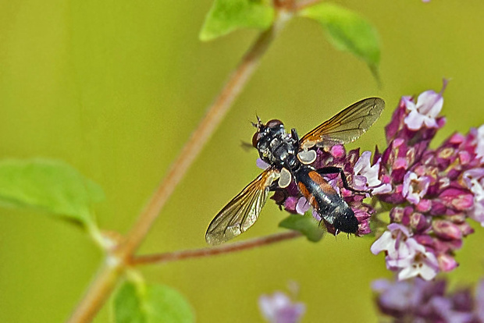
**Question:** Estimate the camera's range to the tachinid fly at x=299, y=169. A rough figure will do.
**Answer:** 3 inches

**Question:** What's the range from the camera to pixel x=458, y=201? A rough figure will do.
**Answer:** 3 inches

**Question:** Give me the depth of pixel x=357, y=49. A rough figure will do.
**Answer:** 3 inches

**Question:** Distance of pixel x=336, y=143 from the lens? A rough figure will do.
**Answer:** 3 inches

